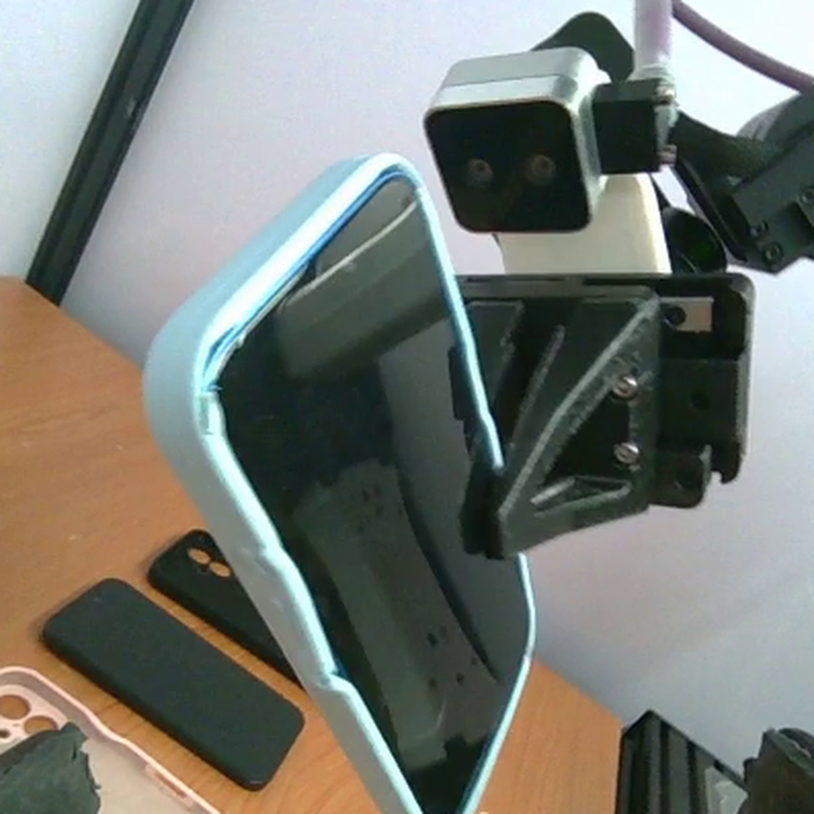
Query: Can you tell me whether the dark phone at pixel (138, 650) or the light blue phone case at pixel (197, 341) is closer to the camera?
Result: The light blue phone case is in front.
